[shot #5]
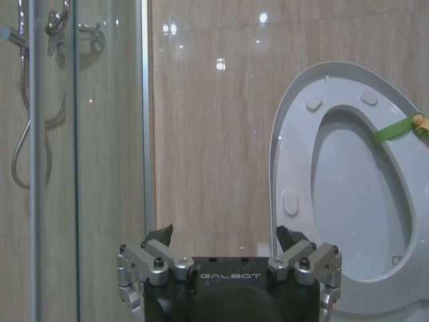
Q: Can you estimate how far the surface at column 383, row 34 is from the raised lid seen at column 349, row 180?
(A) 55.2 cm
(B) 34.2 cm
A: (A)
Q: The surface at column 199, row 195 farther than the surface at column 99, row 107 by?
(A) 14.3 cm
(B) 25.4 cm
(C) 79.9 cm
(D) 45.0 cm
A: (B)
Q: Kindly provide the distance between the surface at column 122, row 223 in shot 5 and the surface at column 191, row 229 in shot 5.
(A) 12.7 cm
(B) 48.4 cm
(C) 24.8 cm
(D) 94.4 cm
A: (C)
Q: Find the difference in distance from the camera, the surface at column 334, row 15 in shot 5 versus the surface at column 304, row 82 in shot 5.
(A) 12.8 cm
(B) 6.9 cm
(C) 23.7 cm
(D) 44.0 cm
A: (C)
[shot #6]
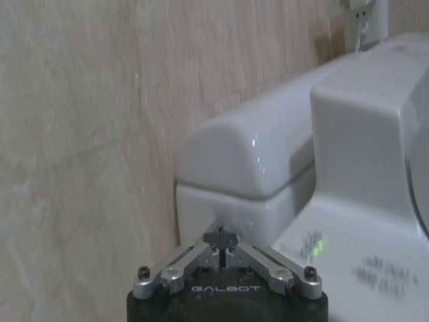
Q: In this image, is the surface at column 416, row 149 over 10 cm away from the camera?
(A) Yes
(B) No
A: (A)
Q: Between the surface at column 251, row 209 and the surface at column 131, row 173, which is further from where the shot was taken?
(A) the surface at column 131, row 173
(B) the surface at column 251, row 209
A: (A)
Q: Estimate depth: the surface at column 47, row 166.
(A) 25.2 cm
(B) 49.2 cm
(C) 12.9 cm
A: (A)
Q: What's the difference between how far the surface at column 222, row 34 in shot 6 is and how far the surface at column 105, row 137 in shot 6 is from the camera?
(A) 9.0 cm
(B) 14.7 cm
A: (B)
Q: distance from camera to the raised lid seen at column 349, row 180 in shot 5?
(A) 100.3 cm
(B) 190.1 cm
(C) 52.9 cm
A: (C)
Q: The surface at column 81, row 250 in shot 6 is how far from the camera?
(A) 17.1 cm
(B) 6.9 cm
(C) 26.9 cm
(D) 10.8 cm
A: (C)
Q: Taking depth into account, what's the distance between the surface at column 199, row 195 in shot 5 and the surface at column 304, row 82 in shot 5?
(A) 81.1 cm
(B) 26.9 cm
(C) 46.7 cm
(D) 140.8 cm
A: (C)
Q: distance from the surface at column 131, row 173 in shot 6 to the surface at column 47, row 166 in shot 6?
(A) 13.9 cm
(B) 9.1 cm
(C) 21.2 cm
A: (B)
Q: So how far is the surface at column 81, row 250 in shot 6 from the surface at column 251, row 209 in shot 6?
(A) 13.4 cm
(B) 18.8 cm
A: (B)
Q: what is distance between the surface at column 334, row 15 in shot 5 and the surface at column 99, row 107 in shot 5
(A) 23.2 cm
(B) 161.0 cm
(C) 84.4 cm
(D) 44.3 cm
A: (C)
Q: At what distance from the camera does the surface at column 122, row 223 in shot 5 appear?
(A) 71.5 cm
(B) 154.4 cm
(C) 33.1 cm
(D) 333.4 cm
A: (A)
